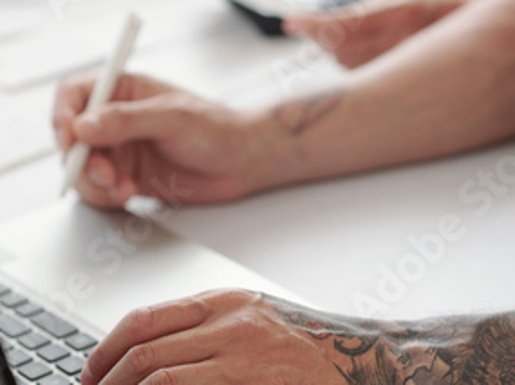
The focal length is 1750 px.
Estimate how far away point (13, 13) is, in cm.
148.4
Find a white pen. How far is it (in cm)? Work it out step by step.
Pixel: (102, 96)
Edges: (60, 194), (136, 15)
Size in the image = √((136 - 60)² + (194 - 15)²) = 194 px
Actual size ≈ 12.7 cm
Distance = focal length × actual size / size in the image = 1750 × 12.7 / 194 = 114.6 cm
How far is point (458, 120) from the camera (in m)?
1.191
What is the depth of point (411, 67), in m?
1.214
